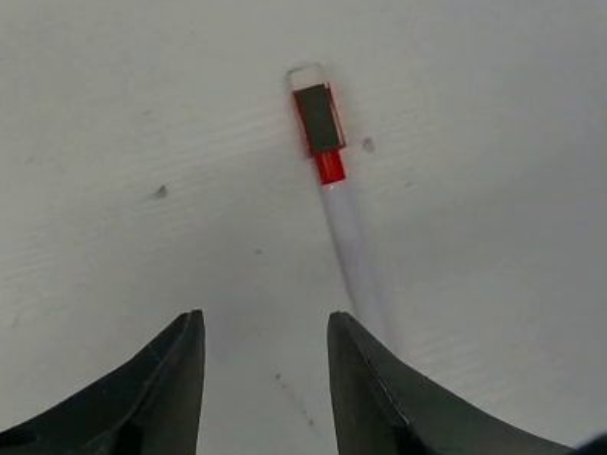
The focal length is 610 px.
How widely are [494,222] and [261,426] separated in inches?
4.44

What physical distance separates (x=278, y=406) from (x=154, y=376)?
5.05 inches

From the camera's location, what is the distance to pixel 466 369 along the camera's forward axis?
22.5cm

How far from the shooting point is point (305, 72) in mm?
213

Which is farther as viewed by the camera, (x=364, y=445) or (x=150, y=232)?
(x=150, y=232)

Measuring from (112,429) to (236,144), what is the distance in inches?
5.79

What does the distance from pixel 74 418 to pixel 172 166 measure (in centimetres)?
14.0

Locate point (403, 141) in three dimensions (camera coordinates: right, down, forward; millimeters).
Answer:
(36, -31, 218)

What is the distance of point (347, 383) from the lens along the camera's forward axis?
11.7 cm

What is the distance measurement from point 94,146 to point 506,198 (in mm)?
149

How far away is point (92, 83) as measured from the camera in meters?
0.208

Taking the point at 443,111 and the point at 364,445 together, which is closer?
the point at 364,445

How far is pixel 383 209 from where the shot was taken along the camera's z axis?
219 millimetres

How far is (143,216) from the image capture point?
0.212m

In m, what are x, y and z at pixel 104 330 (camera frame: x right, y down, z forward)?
(-0.072, 0.037, 0.213)

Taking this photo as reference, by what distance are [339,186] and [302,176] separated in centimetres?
1.4

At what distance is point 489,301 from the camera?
0.735 feet

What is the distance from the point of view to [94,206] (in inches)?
8.30

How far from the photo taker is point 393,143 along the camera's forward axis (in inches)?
8.59

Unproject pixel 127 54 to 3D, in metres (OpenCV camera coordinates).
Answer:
(-0.062, -0.061, 0.209)

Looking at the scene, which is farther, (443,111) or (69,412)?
(443,111)
